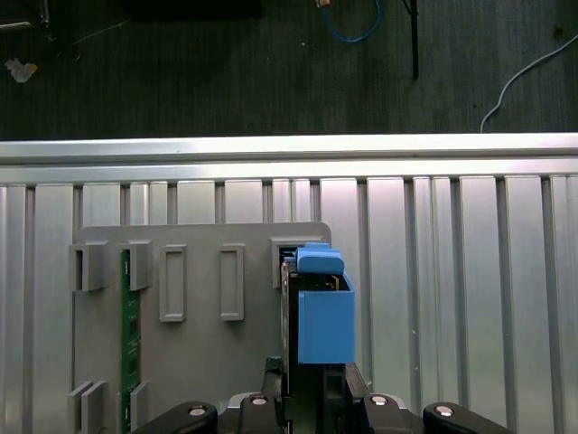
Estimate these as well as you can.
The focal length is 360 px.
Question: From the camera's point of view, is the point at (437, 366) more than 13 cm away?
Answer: yes

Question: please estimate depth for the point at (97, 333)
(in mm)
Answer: 285 mm

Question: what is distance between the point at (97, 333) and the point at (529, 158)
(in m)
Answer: 0.391 m

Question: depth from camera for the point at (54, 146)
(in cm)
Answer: 29.7 cm

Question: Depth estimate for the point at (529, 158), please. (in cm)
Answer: 30.7 cm

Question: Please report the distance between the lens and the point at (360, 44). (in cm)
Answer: 116.1 cm

